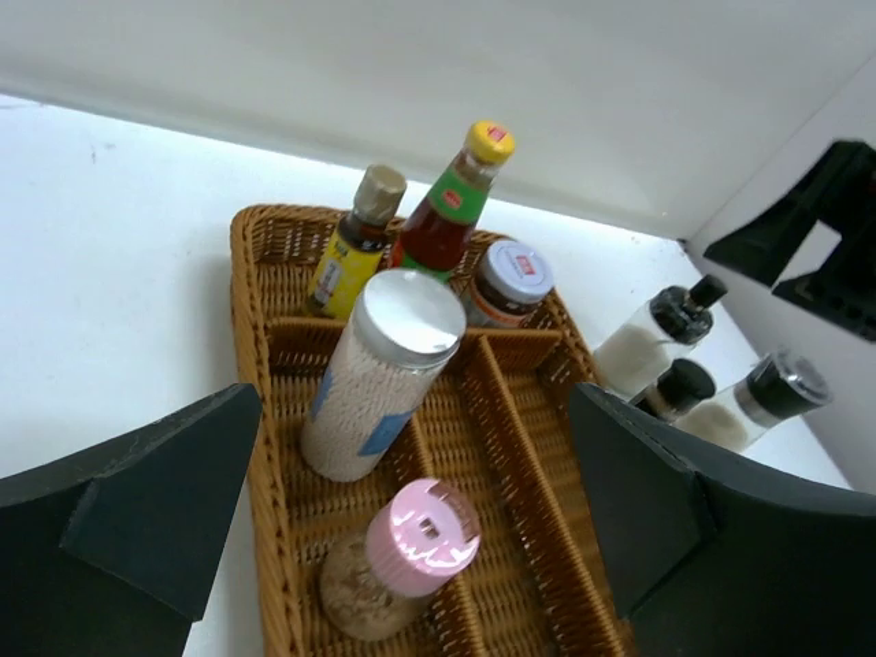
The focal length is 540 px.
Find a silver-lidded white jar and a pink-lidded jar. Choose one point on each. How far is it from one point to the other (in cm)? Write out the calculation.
Silver-lidded white jar: pixel (405, 327), depth ≈ 26.6 cm
Pink-lidded jar: pixel (381, 574), depth ≈ 25.3 cm
Offset in the image plane ≈ 11.8 cm
Depth offset = 26.6 − 25.3 = 1.3 cm
Total distance = √(offset in the image plane² + depth offset²) = √(11.8² + 1.3²) = 11.9 cm
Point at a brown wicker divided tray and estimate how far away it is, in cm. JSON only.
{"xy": [487, 431], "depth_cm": 42.4}
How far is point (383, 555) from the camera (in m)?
0.247
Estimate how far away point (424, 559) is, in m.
0.240
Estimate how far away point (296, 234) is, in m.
0.451
